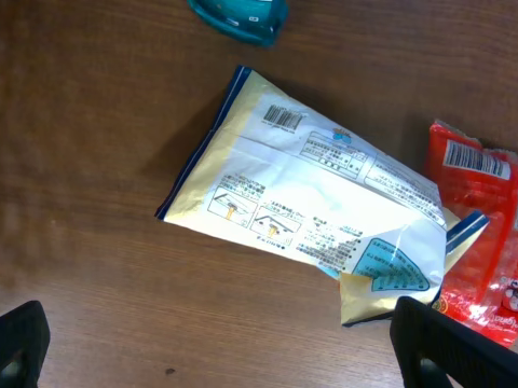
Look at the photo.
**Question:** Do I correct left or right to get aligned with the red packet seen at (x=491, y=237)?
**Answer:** right

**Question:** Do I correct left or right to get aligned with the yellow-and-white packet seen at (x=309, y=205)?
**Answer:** right

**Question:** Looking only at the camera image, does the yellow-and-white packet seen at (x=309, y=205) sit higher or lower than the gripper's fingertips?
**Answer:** higher

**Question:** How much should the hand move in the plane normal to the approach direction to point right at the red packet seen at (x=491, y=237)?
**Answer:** 19 cm right / 6 cm down

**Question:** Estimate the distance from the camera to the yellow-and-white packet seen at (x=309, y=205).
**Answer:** 24 cm

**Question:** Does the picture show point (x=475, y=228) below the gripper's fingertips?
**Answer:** no

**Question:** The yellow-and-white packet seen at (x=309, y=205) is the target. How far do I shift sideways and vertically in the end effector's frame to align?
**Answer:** 6 cm right / 4 cm down

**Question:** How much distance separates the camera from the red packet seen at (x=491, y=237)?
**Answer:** 25 cm

